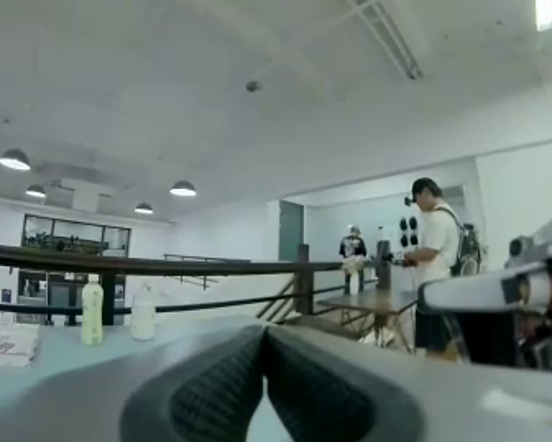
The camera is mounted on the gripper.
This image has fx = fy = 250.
Query: From this vantage point, how far off is the spot at pixel (334, 227)? A rough figure will do.
Result: 5.8 m
Query: From where the camera stands, is the spot at pixel (432, 9) or the spot at pixel (262, 132) closer?
Result: the spot at pixel (432, 9)
Query: What's farther from the viewpoint: the spot at pixel (71, 160) or the spot at pixel (426, 25)?
Result: the spot at pixel (71, 160)
Query: depth from camera for the spot at pixel (153, 224)
A rough figure will do.
Result: 6.4 m
Query: depth of the spot at pixel (309, 235)
A rough figure will do.
Result: 6.2 m
Query: Measure the straight-line distance from the spot at pixel (432, 9) to the spot at pixel (334, 227). A rough figure will do.
Result: 4.6 m
